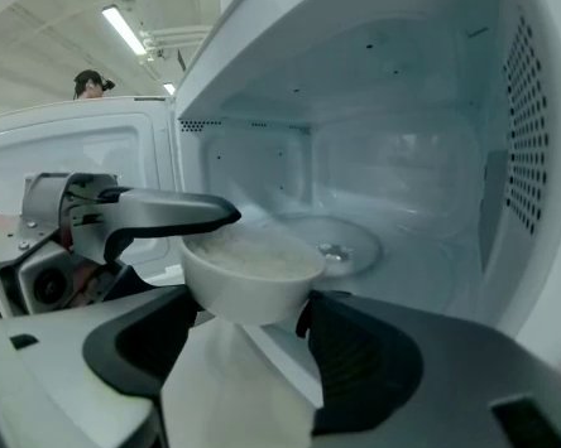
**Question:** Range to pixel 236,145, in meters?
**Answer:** 0.265 meters

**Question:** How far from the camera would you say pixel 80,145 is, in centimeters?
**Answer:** 13.4 centimeters

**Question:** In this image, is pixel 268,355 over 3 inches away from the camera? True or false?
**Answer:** true

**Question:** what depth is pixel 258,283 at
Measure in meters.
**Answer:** 0.077 meters

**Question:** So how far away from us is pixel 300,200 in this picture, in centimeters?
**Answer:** 38.1 centimeters

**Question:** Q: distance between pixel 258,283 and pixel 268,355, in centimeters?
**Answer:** 9.2 centimeters

